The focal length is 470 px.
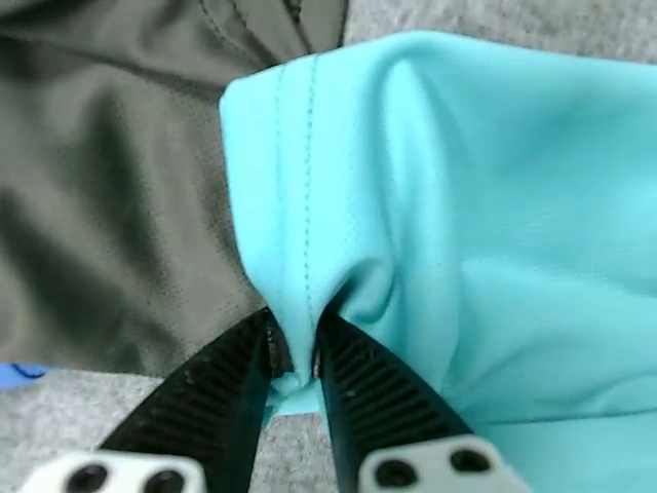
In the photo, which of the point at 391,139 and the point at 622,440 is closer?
the point at 391,139

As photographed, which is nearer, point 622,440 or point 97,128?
point 97,128

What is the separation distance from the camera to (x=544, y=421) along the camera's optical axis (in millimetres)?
130

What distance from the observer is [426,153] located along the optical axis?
0.109 meters

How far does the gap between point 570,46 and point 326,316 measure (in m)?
0.097

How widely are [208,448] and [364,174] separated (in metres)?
0.064

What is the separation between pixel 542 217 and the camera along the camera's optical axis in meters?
0.121

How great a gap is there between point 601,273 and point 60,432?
156 mm

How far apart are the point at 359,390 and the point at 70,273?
7.2 centimetres

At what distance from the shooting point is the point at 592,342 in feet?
0.409

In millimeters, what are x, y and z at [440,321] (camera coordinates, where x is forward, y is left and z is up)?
(118, -31, -21)

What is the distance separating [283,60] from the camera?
0.378 feet

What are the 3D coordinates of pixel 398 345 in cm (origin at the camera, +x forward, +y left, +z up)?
(12.1, -2.1, -2.7)

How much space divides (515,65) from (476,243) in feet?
0.142

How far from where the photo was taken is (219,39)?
0.362 feet

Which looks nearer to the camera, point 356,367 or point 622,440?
point 356,367

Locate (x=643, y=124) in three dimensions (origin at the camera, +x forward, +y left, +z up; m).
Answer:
(0.114, -0.079, 0.028)

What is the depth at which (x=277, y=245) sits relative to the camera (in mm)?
111

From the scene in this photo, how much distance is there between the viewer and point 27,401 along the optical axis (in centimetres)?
13.2

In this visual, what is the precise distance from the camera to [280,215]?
4.34 inches

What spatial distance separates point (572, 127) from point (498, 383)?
2.70 inches
